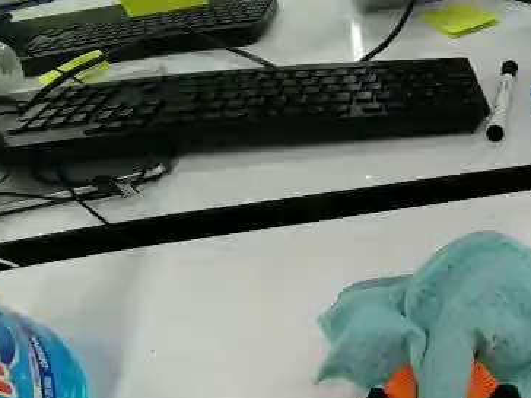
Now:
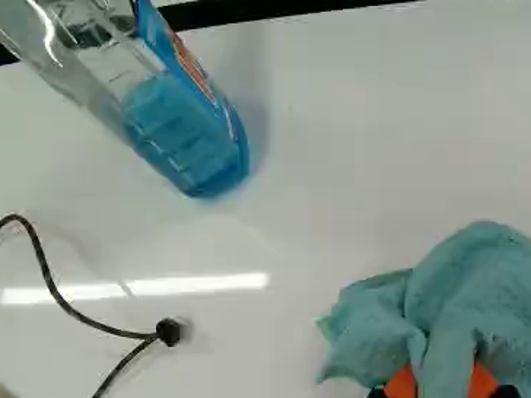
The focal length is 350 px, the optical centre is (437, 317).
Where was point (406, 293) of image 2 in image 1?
moved
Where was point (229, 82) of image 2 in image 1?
[86, 324]
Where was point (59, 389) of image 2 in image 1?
out of view
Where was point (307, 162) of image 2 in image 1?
out of view
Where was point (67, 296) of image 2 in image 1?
out of view
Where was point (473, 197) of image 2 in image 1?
out of view
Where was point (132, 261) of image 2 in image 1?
out of view
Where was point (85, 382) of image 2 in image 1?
out of view
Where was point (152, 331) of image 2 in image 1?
out of view
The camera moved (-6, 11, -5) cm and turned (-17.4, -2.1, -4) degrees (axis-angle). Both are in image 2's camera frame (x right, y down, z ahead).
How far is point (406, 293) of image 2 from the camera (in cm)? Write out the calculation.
Same point in image 1: it moved, so can't triangulate
Depth ≈ 18.3 cm
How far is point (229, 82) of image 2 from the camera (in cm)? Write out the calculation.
Same point in image 1: (86, 324)
Lens distortion: too large to triangulate
Depth ≈ 28.5 cm
